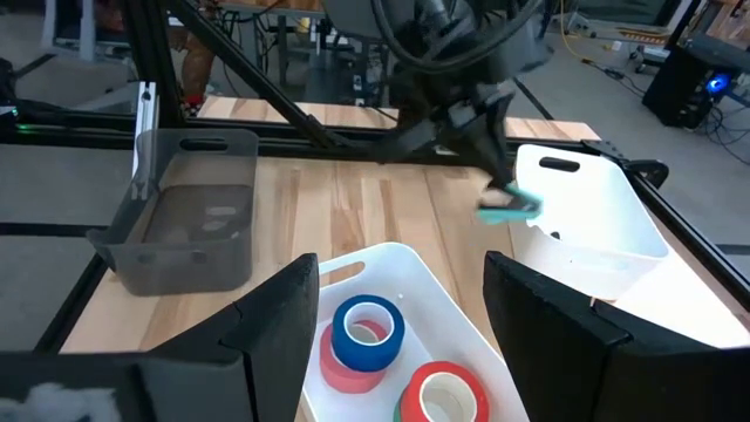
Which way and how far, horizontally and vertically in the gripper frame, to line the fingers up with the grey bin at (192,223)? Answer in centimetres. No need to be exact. 23 centimetres left, 12 centimetres down
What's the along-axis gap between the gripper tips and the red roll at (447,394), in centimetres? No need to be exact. Roughly 12 centimetres
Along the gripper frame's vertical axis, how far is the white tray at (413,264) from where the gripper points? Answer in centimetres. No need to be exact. 11 centimetres down
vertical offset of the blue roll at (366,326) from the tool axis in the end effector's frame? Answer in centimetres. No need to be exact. 15 centimetres down
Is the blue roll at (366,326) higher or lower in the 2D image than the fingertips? Lower
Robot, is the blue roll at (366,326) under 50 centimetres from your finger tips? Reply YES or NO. YES
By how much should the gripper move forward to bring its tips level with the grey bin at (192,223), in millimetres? Roughly 328 millimetres
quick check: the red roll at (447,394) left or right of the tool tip Right
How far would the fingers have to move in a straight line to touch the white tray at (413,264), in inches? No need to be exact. Roughly 10 inches
